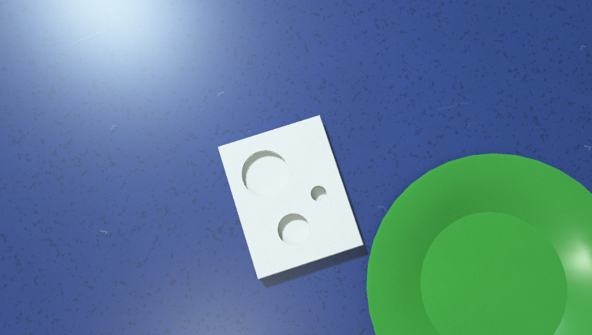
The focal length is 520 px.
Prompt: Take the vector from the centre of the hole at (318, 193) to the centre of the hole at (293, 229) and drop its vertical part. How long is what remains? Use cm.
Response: 2.8

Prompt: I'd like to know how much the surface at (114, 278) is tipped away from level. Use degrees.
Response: 0

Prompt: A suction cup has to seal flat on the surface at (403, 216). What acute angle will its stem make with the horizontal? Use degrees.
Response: 69

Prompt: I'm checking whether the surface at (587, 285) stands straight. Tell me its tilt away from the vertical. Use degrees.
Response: 64

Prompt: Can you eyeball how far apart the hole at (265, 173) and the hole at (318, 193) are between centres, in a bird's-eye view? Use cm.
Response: 3.7

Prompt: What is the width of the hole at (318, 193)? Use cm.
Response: 1.0

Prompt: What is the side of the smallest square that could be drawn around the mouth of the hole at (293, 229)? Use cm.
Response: 2.0

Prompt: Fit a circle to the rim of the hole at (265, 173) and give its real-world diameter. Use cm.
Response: 3.1

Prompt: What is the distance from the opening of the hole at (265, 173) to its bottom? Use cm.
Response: 0.6

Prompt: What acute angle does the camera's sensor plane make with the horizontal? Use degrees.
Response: 9

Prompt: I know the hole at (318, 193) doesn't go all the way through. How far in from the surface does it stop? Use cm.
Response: 0.8

